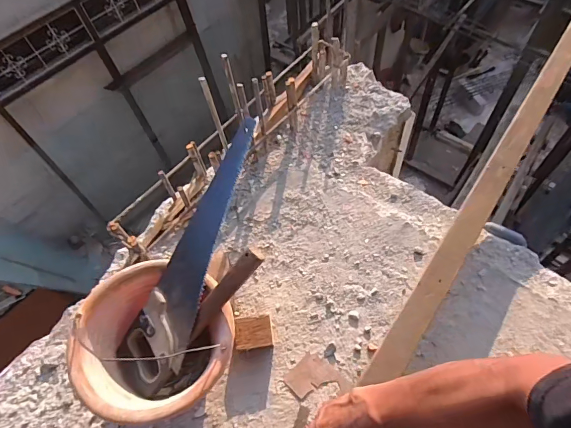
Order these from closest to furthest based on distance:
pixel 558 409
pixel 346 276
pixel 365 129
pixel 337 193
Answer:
1. pixel 558 409
2. pixel 346 276
3. pixel 337 193
4. pixel 365 129

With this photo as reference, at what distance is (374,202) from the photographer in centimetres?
91.3

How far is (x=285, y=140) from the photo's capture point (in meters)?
1.04

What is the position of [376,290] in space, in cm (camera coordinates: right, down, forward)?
(19.0, 16.1, 80.7)

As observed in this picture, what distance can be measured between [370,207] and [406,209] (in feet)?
0.30

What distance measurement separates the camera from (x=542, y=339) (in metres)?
0.73

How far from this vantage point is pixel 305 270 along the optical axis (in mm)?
844

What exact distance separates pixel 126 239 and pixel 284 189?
37.8 centimetres

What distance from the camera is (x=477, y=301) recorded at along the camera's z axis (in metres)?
0.78

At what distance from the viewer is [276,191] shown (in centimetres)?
94.9

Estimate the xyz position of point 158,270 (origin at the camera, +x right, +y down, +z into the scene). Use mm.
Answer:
(-227, 101, 687)

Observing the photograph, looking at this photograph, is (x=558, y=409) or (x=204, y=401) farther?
(x=204, y=401)

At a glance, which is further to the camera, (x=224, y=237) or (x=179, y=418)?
(x=224, y=237)

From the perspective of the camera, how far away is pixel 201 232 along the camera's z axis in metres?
0.65

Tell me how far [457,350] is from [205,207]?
1.761 ft

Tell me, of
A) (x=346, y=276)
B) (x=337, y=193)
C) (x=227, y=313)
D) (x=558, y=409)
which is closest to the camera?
(x=558, y=409)

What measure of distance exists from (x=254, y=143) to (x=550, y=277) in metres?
0.73

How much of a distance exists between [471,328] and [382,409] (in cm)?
37.5

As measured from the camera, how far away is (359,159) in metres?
1.01

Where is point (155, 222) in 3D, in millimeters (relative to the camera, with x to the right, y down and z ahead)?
(-320, 20, 946)

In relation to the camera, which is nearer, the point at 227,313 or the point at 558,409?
the point at 558,409

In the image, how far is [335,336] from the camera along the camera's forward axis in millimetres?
768

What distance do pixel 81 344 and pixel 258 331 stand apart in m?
0.30
